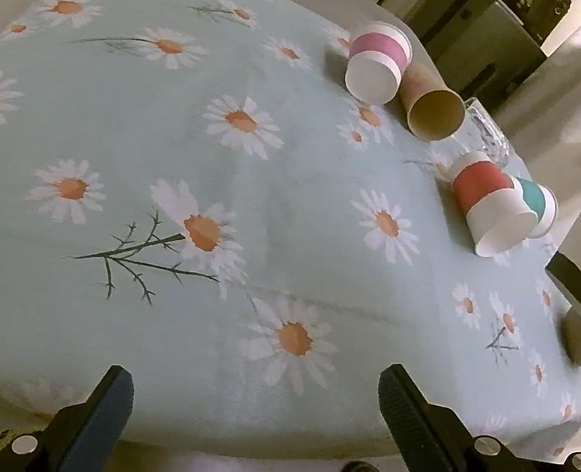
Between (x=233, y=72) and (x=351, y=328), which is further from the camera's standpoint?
(x=233, y=72)

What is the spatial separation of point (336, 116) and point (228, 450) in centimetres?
28.1

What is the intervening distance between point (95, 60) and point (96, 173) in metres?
0.109

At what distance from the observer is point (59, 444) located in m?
0.063

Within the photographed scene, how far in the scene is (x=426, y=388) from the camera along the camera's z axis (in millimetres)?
221

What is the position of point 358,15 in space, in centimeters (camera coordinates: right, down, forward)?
(15.3, -47.5, 69.0)

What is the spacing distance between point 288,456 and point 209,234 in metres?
0.123

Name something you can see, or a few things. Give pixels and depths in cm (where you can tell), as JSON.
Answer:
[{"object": "red cup", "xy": [490, 207], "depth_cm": 31.0}, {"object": "teal cup", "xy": [536, 205]}, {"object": "brown cup", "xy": [430, 109], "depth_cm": 39.3}]

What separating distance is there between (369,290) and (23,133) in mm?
235

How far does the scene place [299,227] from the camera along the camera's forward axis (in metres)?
0.232

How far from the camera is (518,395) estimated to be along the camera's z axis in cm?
27.5

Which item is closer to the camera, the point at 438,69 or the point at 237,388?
the point at 237,388

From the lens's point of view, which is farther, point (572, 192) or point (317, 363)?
point (572, 192)

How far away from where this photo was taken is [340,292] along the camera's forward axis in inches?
8.79

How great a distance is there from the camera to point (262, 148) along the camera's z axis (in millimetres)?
253

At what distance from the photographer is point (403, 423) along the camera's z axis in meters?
0.094

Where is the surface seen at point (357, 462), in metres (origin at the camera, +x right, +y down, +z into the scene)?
(0.135, 0.419, 0.594)

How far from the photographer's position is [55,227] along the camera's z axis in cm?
15.4
